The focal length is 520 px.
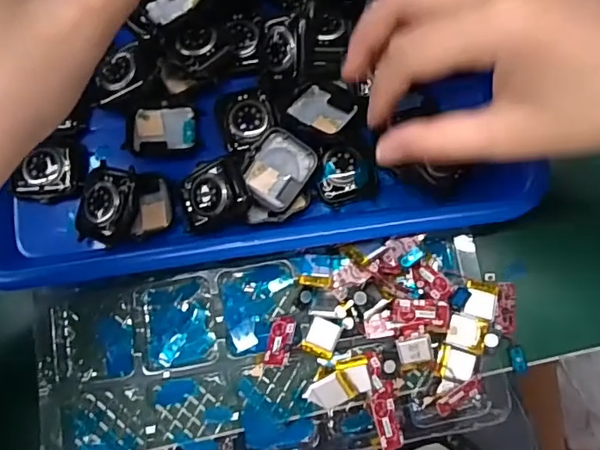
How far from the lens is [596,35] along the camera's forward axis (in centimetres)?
18.1

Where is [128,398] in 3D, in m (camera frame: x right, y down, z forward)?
(-0.102, 0.103, 0.309)

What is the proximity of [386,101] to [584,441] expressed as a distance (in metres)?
0.697

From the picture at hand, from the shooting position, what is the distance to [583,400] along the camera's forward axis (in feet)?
2.367

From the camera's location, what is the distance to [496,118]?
0.212 meters

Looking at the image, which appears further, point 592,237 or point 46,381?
point 592,237

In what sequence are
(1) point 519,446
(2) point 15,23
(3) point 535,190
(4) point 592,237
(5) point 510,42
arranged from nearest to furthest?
(2) point 15,23 → (5) point 510,42 → (3) point 535,190 → (4) point 592,237 → (1) point 519,446

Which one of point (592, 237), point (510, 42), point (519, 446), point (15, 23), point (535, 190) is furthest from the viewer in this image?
point (519, 446)

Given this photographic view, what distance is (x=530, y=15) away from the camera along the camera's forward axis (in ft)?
0.598

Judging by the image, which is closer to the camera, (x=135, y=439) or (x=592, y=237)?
(x=135, y=439)

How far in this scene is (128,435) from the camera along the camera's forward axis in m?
0.306

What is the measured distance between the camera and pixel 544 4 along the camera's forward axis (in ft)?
0.593

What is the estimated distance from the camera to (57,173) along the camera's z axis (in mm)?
308

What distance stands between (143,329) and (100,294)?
34 millimetres

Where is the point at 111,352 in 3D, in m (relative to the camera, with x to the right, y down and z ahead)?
(-0.113, 0.076, 0.312)

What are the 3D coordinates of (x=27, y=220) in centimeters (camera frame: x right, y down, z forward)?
(-16.3, -0.3, 31.2)

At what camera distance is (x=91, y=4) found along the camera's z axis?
168 millimetres

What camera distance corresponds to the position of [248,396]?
0.306m

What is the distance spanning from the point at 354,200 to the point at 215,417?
15.1 cm

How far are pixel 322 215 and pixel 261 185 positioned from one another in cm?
4.0

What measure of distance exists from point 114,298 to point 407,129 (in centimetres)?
20.3

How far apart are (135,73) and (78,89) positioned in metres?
0.134
